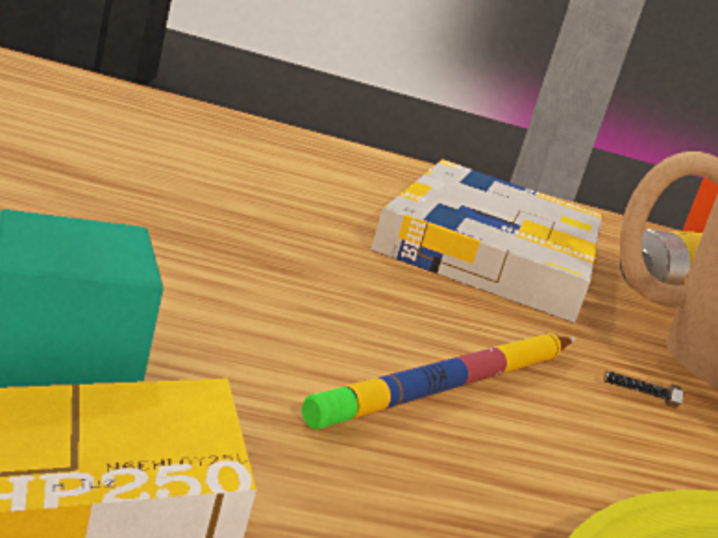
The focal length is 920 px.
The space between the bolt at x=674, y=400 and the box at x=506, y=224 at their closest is 2 inches.
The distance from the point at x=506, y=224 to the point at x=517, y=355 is 5 inches.
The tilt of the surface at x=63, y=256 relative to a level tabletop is 0°.
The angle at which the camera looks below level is 21°.
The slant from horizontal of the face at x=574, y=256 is 0°.
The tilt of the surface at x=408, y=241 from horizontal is 90°.
